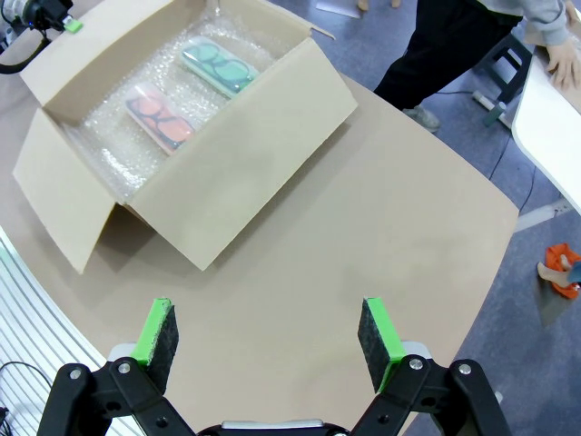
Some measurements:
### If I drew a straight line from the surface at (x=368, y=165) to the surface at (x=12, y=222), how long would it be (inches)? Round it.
24 inches

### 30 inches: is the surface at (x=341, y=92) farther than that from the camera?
no

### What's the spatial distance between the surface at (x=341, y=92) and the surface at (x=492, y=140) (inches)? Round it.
62 inches

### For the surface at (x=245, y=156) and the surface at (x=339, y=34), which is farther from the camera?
the surface at (x=339, y=34)

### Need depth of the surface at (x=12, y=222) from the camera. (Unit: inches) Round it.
17 inches

